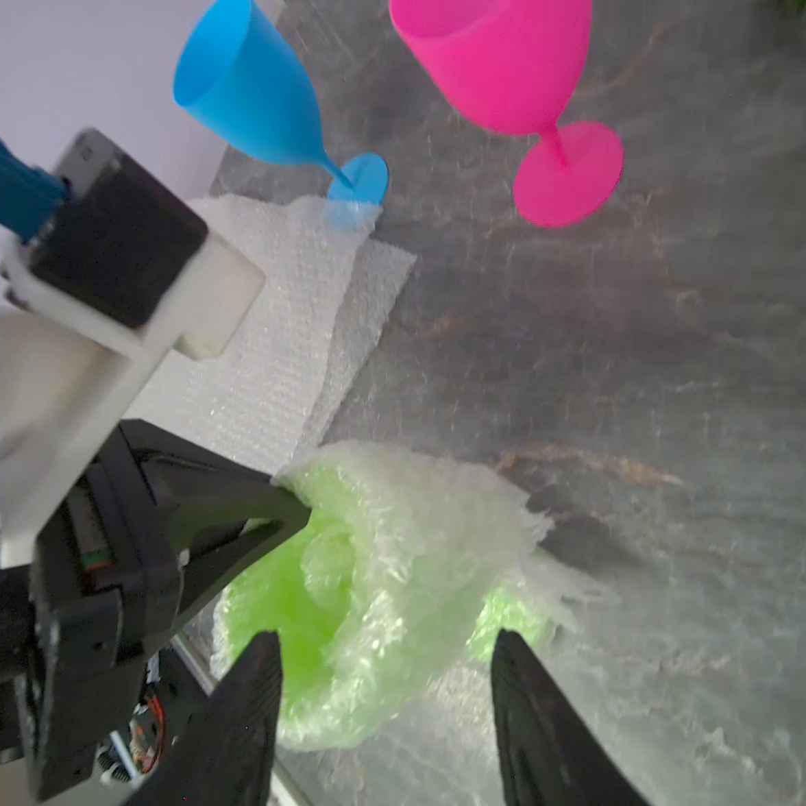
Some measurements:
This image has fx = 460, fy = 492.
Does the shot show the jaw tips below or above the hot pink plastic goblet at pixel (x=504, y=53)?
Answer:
Below
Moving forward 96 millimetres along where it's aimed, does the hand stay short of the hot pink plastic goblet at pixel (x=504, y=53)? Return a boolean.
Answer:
True
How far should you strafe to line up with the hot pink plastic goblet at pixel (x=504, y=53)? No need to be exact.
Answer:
51 millimetres right
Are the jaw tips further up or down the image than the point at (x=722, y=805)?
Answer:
Up
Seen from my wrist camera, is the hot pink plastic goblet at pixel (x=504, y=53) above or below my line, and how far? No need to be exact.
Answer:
124 millimetres up
